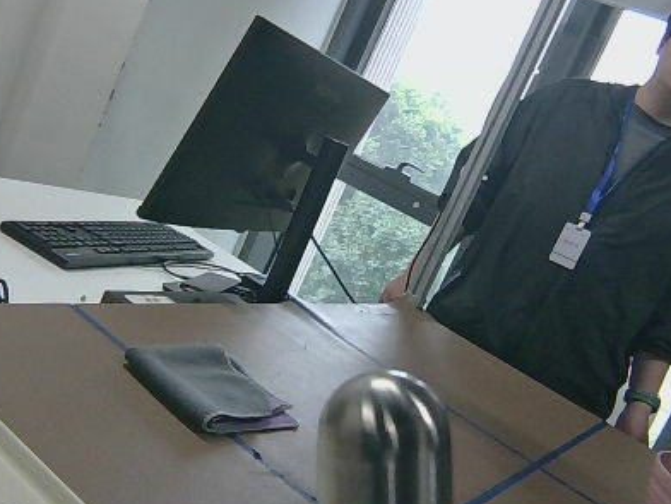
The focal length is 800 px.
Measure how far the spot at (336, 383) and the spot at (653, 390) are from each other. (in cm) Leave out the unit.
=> 86.0
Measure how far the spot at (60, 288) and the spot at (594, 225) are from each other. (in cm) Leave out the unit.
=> 95.9
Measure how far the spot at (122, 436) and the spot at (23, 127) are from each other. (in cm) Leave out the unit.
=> 209.6
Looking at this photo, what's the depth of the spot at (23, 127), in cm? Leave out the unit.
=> 245.9
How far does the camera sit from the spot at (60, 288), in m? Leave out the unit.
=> 1.112
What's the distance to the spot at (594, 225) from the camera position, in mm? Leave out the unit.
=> 1500
